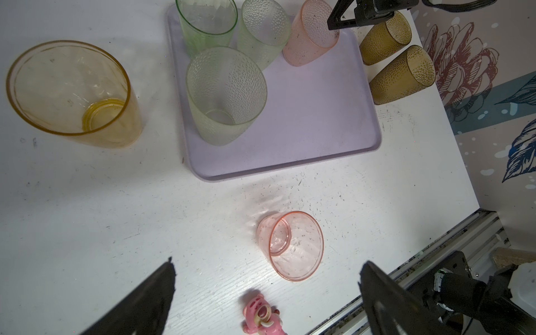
From the viewpoint of someone facing the lens, which side is the small frosted tumbler at 289,234 on when compared to the amber-yellow tumbler at 71,94, right or left?
left

If the camera's view of one object were obstructed by the other after lining them up, which would be doing the obstructing, the amber tumbler at 408,74 or the amber-yellow tumbler at 71,94?
the amber-yellow tumbler

Does hugging the left side of the frame give more or less clearance from the amber tumbler at 408,74 than hugging the right side?
more

Which side of the amber tumbler at 408,74, left or right from the camera's view, is nearer to the amber-yellow tumbler at 71,94 for a hand to reach in?
left

If a depth cutoff kept only the closer of the amber-yellow tumbler at 71,94 and the amber tumbler at 408,74, would the amber-yellow tumbler at 71,94 be kept?
yes

